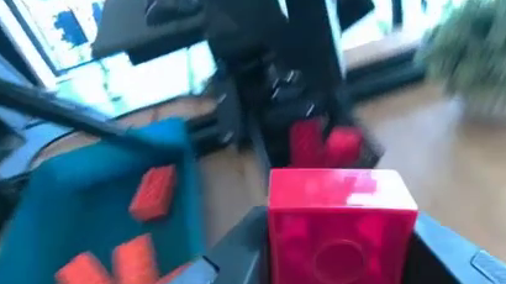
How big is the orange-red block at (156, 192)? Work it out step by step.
True size ~ 7.1 cm
Opposite edges: (143, 220), (169, 165)
Apparent size = sqrt((169 - 143)**2 + (220 - 165)**2) = 61 px
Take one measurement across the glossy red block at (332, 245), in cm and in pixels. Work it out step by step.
True size ~ 2.9 cm
Opposite edges: (270, 245), (406, 245)
Apparent size = 406 - 270 = 136 px
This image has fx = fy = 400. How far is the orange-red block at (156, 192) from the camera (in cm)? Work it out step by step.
Depth = focal length * true size / apparent size = 400 * 7.1 / 61 = 46.6 cm
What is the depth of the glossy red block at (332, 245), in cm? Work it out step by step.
Depth = focal length * true size / apparent size = 400 * 2.9 / 136 = 8.5 cm
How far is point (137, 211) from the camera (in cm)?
43.6
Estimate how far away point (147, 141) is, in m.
0.491
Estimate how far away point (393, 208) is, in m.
0.082
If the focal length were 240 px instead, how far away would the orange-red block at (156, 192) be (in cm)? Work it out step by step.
Depth = focal length * true size / apparent size = 240 * 7.1 / 61 = 27.9 cm
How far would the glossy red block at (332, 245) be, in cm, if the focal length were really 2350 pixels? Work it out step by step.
Depth = focal length * true size / apparent size = 2350 * 2.9 / 136 = 50.1 cm
